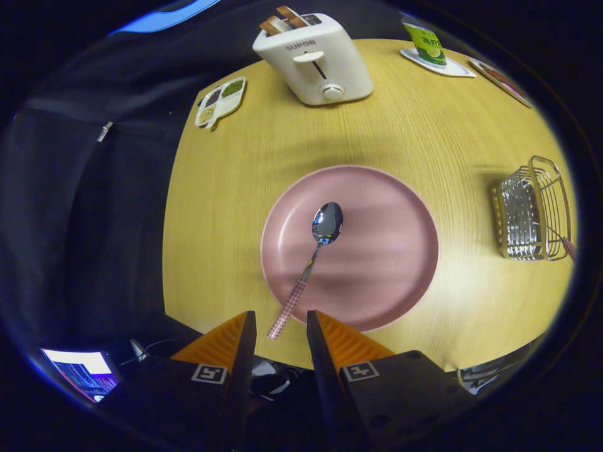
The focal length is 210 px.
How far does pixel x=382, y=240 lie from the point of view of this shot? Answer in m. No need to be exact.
Looks like 0.22 m.
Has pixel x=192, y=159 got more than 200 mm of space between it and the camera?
yes
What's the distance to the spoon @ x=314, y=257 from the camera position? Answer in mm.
Depth: 246 mm.
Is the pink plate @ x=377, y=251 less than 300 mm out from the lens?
yes
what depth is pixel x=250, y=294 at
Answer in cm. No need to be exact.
The depth is 29 cm.
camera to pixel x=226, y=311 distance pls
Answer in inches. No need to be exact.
Estimated at 12 in.
